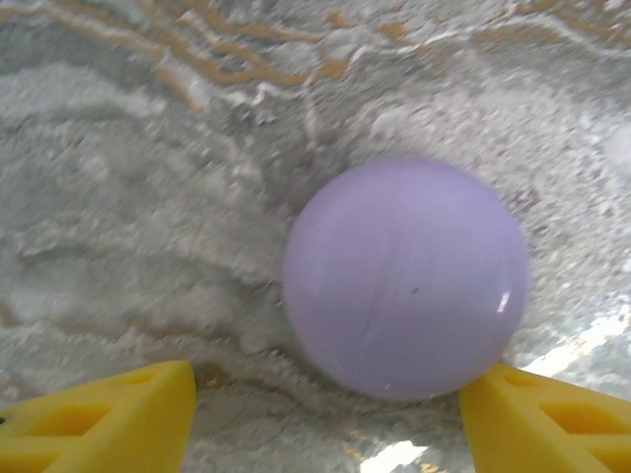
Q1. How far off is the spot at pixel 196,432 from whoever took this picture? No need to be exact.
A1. roughly 4 inches

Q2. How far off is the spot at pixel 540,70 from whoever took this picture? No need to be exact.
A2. roughly 3 inches

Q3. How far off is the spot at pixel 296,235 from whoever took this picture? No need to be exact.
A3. roughly 3 inches

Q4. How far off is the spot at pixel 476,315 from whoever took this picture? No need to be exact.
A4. roughly 3 inches

